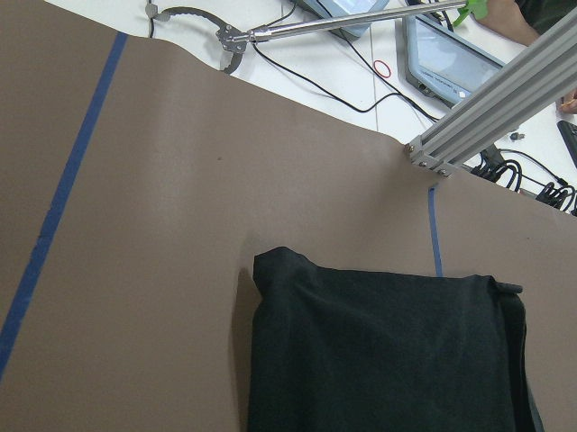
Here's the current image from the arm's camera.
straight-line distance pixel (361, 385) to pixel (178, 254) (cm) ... 20.0
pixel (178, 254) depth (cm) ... 35.8
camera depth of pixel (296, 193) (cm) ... 44.6
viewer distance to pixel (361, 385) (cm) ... 37.7
